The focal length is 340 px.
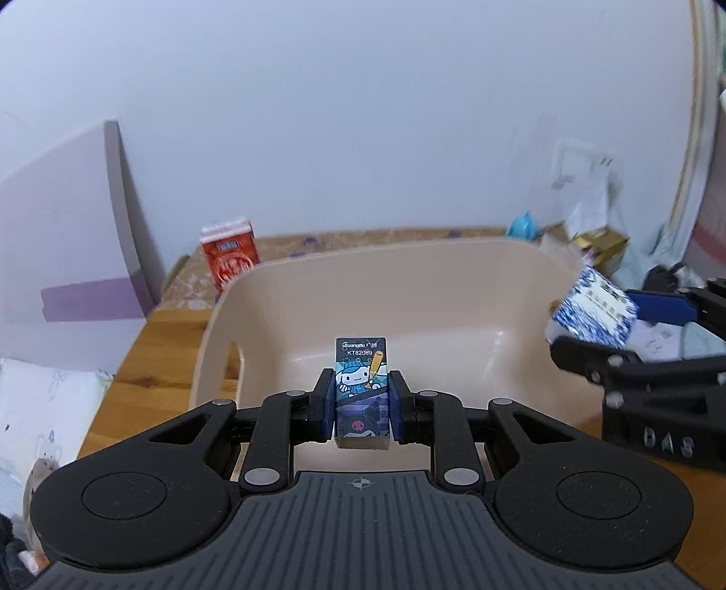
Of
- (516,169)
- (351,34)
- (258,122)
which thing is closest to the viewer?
(351,34)

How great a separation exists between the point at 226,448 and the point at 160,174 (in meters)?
0.60

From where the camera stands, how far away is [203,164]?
505 mm

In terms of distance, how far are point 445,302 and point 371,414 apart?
0.795 feet

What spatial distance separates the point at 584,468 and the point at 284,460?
6.6 centimetres

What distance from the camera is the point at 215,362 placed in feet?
0.73

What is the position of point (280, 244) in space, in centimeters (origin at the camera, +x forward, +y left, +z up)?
(56.8, 14.3, 9.2)

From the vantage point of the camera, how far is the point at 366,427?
0.12 metres

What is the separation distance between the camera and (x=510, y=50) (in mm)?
389

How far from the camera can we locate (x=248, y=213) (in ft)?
1.85

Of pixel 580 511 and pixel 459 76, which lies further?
pixel 459 76

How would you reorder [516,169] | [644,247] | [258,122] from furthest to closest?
[644,247], [516,169], [258,122]

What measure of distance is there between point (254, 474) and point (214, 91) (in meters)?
0.56

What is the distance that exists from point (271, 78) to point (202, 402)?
0.47 meters

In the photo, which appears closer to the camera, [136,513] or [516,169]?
[136,513]

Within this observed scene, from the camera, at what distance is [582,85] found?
0.41 meters

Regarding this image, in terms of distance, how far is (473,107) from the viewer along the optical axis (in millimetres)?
454

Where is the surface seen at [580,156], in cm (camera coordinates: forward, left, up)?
(48.5, -39.5, 25.9)

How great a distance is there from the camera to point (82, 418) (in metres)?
0.54

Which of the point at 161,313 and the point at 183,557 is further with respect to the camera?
the point at 161,313

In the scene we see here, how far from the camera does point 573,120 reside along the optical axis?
17.71 inches

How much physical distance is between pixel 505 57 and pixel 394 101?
0.20 metres

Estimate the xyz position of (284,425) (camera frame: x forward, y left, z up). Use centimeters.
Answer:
(8.2, 2.0, -3.3)
